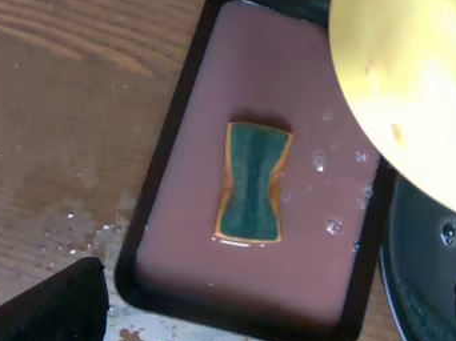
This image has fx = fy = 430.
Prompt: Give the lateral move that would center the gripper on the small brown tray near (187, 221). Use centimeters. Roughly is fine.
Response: left by 8 cm

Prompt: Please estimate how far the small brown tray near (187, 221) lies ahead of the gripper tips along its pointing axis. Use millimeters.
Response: around 210 mm

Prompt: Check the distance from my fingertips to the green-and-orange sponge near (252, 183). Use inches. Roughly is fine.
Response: around 10 in

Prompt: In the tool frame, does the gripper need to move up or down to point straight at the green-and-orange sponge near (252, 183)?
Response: down

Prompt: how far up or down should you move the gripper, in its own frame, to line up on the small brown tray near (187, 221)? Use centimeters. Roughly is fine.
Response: down by 15 cm

